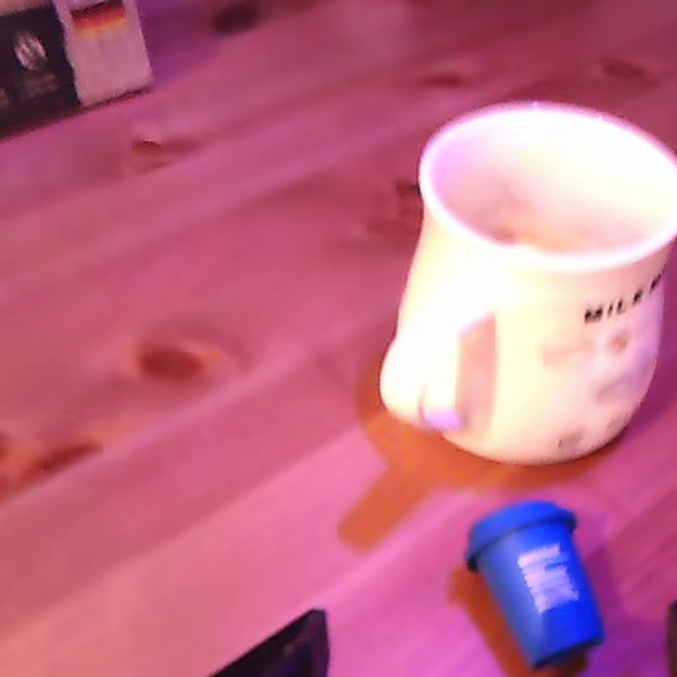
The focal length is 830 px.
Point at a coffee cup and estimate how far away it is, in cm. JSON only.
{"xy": [538, 276], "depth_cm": 22.9}
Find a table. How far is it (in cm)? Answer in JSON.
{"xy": [145, 477], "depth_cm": 28.0}
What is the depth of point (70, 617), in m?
0.247
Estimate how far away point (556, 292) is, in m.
0.234
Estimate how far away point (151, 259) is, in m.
0.351
